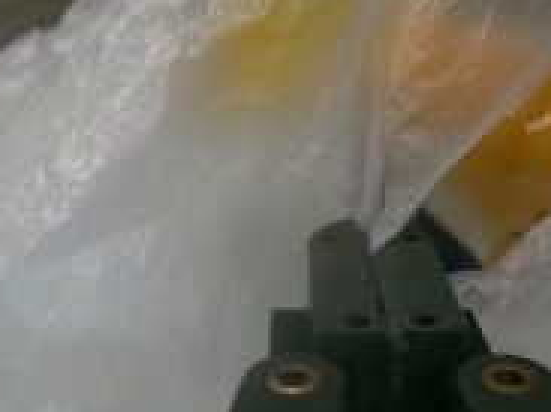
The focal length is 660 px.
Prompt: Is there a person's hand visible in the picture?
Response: No, there is no hand in view.

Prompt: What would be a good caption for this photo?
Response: A dark robotic gripper pinches a crinkly, translucent plastic bag.

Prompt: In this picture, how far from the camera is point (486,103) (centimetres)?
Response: Its depth is about 12.6 cm.

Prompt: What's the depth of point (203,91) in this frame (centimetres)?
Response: It's 16.3 cm away.

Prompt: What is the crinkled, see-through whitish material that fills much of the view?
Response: It looks like a thin plastic bag or sheet.

